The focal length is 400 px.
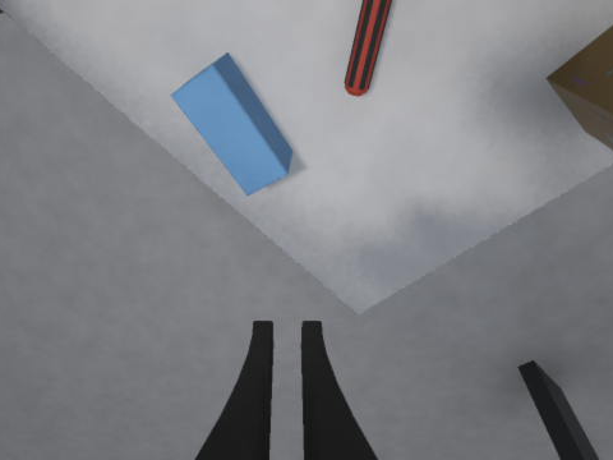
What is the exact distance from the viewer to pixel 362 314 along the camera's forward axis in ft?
4.565

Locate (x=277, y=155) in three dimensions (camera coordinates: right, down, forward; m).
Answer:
(-0.018, -0.046, 0.246)

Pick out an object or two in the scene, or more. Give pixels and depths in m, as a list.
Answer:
- block [235, 124]: 0.232 m

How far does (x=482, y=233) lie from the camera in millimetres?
310

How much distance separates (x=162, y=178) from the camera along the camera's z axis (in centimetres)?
113.5

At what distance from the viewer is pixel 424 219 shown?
30.6cm

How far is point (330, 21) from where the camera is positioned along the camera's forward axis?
0.235 metres

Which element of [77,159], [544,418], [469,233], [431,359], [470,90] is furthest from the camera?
[431,359]

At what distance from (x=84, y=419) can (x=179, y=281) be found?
3.611ft

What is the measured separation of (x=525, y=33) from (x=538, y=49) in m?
0.013

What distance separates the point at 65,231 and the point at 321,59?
1289 millimetres

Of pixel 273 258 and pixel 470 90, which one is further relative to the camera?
pixel 273 258

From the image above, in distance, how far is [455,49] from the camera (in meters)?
0.240

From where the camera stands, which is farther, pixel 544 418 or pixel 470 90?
pixel 544 418

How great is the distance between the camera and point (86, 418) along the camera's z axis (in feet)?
6.141

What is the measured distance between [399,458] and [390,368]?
25.80 inches

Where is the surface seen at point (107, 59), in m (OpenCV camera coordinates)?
(-0.128, -0.110, 0.252)

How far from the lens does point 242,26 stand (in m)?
0.238
